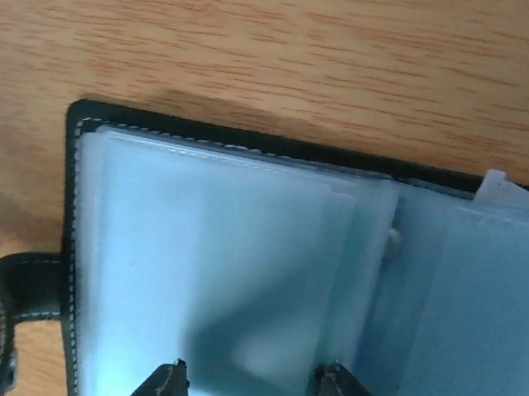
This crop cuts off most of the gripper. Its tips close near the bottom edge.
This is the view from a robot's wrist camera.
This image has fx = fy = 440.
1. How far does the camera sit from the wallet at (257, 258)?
8.6 centimeters
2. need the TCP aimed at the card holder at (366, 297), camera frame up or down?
Up
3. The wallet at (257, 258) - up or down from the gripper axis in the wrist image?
Up
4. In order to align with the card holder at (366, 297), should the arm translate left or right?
Right
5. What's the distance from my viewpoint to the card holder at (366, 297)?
8.2 centimeters
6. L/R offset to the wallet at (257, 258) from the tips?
Right: 0.1 centimeters
